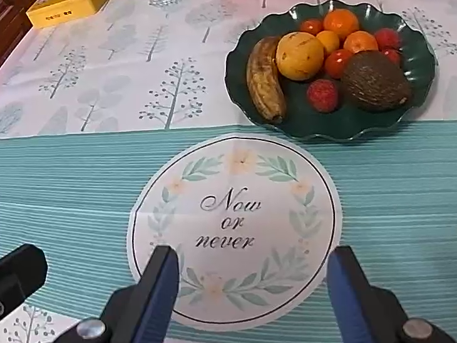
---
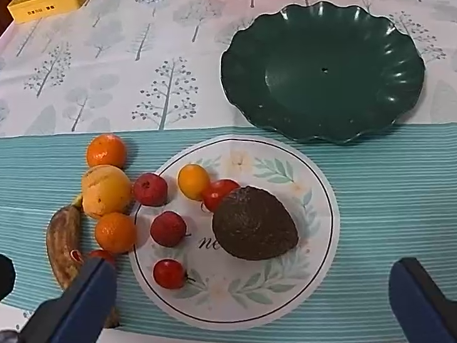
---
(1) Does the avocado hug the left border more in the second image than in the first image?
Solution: Yes.
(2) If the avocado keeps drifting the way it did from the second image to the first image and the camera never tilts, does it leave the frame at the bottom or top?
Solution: Top.
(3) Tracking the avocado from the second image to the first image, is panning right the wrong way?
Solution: No.
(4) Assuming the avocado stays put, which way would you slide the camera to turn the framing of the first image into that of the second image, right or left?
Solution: Right.
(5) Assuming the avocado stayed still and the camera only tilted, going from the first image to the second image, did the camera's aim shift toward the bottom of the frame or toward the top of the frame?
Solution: Toward the top of the frame.
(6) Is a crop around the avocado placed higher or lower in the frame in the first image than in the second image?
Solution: Higher.
